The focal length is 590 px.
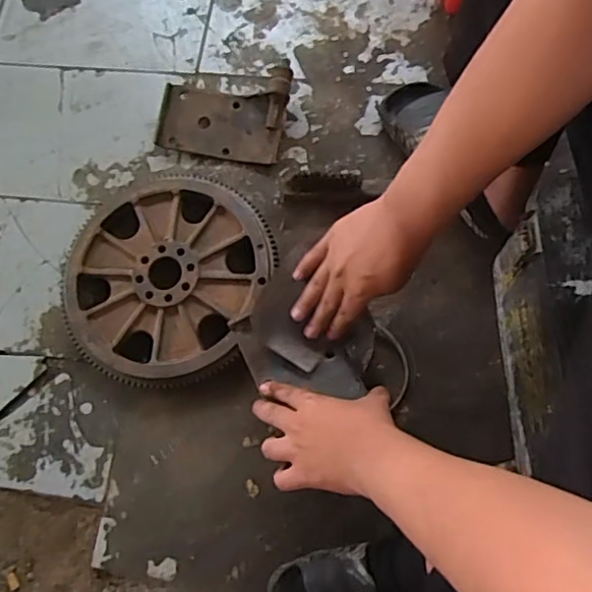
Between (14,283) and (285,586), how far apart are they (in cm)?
57.7

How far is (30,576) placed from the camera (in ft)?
2.516

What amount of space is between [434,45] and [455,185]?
1.794 feet

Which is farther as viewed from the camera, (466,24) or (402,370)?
(402,370)

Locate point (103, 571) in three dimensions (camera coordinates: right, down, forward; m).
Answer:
(-0.246, 0.351, 0.750)

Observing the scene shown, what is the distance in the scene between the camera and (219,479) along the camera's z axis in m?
0.782

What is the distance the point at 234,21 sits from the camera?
3.239 ft

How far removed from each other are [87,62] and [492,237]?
0.713 m

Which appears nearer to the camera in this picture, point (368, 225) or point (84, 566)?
point (368, 225)

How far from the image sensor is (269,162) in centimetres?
90.6

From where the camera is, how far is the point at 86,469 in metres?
0.792

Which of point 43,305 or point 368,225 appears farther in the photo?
point 43,305

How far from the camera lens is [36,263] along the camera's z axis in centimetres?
88.6

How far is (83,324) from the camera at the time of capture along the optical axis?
2.657 feet

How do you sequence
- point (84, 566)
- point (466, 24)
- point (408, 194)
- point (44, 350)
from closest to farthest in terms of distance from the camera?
point (408, 194), point (466, 24), point (84, 566), point (44, 350)

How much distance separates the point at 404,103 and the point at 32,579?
834 mm

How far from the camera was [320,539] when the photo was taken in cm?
75.4

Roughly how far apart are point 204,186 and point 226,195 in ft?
0.116

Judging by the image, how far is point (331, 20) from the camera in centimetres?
97.7

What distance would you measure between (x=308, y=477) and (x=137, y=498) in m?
0.329

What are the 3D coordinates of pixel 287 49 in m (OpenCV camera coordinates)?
(-0.014, -0.408, 0.972)

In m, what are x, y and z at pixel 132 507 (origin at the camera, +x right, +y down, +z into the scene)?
(-0.215, 0.278, 0.775)

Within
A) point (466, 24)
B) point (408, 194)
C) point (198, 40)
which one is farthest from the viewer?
point (198, 40)
